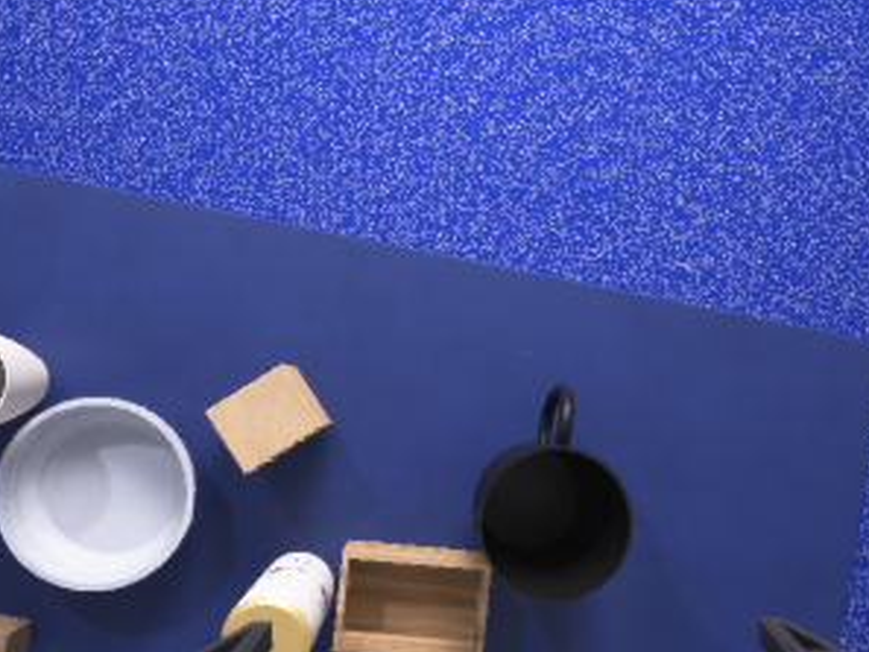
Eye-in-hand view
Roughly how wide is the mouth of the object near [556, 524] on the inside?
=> about 9 cm
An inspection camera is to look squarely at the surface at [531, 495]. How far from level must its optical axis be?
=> about 90°
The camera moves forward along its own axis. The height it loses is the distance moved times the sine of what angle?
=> about 85°
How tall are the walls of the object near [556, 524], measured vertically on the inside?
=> about 12 cm
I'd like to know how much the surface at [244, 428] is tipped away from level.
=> about 0°
